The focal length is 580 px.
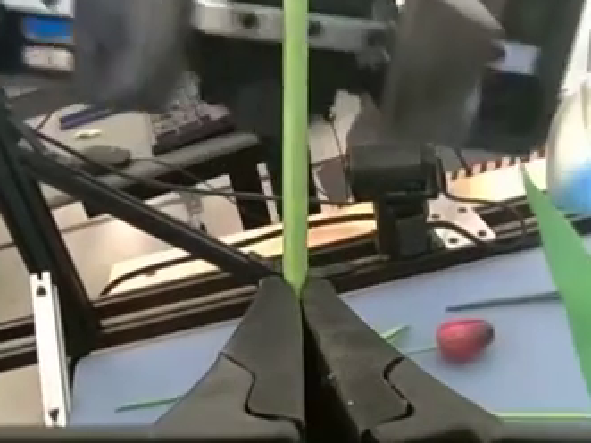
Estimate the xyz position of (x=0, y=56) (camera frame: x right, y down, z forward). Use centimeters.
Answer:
(-8.7, -4.9, 16.0)

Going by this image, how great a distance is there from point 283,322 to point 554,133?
138 mm

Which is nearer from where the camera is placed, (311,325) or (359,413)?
(359,413)

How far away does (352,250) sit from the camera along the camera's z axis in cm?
64.7

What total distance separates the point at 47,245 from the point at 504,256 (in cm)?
46.2

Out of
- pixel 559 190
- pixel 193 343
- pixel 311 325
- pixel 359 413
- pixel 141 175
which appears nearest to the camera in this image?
pixel 359 413

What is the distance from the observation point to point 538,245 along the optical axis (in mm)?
618

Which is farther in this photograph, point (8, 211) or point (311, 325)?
point (8, 211)

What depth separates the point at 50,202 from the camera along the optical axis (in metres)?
0.542

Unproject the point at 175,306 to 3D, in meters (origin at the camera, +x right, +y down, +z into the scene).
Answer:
(-0.133, 0.094, 0.630)

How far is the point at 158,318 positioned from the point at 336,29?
0.490m

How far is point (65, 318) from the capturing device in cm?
58.1

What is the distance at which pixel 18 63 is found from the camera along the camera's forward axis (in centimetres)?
16.3

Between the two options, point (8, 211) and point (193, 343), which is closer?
point (8, 211)

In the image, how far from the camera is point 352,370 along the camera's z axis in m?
0.072

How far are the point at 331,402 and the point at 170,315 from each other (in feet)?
1.832

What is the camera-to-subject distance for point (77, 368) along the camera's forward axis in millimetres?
581

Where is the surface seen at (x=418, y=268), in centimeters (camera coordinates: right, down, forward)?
(12.6, 4.9, 61.5)

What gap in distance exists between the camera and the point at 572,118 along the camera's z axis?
0.184m

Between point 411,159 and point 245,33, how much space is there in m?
0.418

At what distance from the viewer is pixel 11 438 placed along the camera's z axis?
3.3 centimetres

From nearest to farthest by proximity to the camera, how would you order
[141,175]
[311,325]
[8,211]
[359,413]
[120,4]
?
[359,413] < [311,325] < [120,4] < [8,211] < [141,175]

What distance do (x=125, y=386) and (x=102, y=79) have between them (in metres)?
0.450
